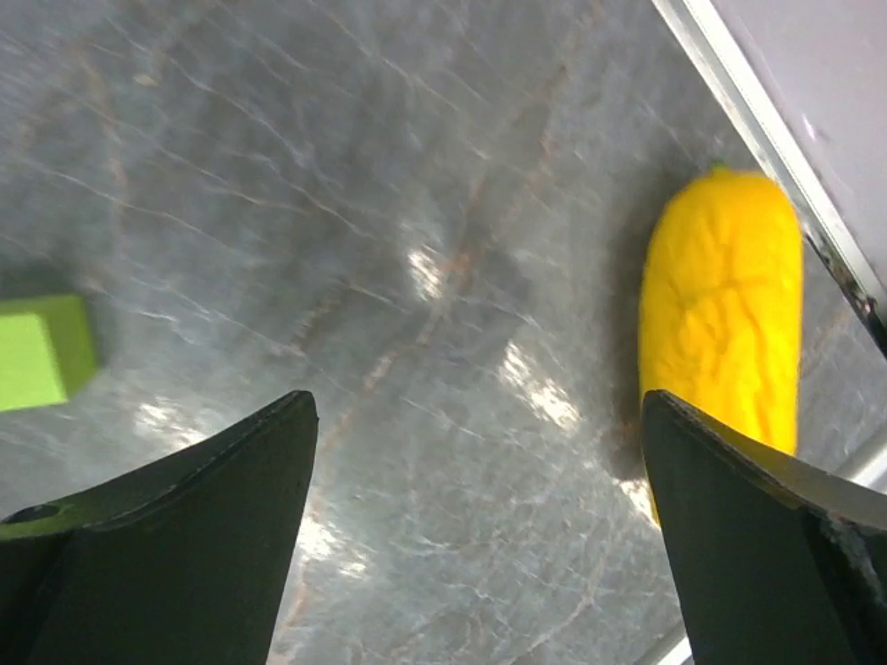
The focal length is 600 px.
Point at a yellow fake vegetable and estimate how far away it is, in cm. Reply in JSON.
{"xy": [722, 273], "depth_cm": 17.2}
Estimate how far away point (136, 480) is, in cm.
9.0
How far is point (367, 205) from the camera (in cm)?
18.1
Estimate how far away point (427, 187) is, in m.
0.184
